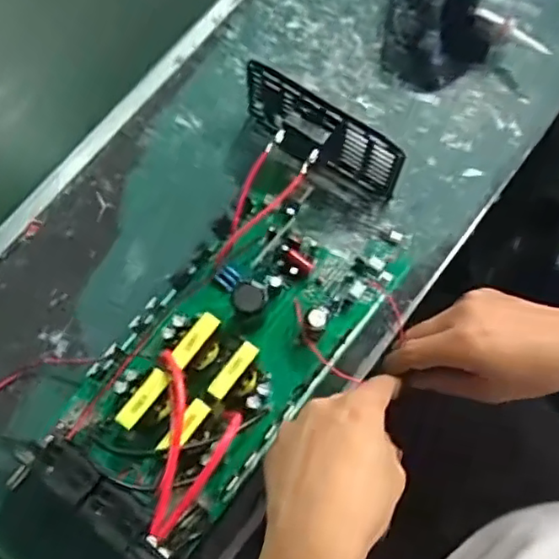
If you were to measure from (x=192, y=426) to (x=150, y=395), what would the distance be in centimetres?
3.3

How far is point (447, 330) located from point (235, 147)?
22.1cm

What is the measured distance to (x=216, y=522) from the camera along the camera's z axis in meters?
0.402

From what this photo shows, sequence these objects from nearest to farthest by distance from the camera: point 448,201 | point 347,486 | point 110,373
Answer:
point 347,486, point 110,373, point 448,201

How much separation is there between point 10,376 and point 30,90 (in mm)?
1240

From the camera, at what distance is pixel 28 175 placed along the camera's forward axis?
5.092 ft

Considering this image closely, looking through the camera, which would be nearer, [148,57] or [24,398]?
[24,398]

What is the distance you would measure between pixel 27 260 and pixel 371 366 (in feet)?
0.884

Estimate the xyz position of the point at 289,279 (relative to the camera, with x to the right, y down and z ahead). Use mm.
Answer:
(7, 0, 448)

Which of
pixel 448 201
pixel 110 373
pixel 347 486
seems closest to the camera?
pixel 347 486

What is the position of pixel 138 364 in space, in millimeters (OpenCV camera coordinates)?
(-94, 57, 412)

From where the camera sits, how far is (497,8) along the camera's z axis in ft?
1.713

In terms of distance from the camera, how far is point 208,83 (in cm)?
51.5

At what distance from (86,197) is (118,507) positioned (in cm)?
24.0

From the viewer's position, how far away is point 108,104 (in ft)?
5.343

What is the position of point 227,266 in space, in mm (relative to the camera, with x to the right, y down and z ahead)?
(-38, -9, 445)

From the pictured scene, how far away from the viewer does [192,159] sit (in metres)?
0.491

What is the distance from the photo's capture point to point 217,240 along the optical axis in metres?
0.462

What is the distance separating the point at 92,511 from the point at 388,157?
301mm

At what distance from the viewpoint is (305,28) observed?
52.9 cm

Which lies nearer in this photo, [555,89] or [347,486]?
[347,486]

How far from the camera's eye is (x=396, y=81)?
0.517m

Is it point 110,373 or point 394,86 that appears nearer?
point 110,373
